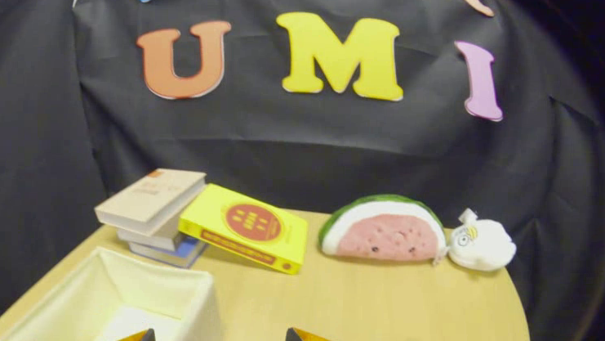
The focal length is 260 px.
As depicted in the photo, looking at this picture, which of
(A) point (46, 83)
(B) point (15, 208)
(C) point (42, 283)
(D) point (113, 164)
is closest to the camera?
(C) point (42, 283)

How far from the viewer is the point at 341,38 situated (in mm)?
713

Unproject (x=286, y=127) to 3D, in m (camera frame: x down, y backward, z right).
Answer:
(-0.151, -0.810, -0.042)

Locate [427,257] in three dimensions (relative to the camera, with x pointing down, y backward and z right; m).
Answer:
(0.207, -0.541, 0.311)

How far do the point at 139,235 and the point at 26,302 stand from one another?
12.83 inches

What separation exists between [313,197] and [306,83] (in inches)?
16.43

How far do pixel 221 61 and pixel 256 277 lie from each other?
0.730 meters

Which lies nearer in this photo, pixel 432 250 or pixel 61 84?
pixel 432 250

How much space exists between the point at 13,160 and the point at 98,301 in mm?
744

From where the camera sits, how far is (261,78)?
2.533 ft

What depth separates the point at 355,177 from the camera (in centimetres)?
83.7

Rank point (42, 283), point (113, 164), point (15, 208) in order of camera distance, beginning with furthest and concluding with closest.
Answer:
point (113, 164), point (15, 208), point (42, 283)

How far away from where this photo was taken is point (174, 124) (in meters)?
0.821

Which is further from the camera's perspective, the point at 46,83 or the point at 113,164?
the point at 113,164

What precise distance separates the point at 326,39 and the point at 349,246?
26.36 inches

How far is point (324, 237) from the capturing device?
56.0cm

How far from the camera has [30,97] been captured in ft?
1.675

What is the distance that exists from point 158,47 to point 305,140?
0.641 metres

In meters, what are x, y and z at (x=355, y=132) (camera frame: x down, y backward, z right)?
(-0.138, -0.799, 0.168)

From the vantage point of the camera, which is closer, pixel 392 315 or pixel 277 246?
pixel 392 315

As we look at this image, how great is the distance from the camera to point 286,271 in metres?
0.476

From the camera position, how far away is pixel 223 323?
0.336m

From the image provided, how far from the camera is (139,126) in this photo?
817 millimetres
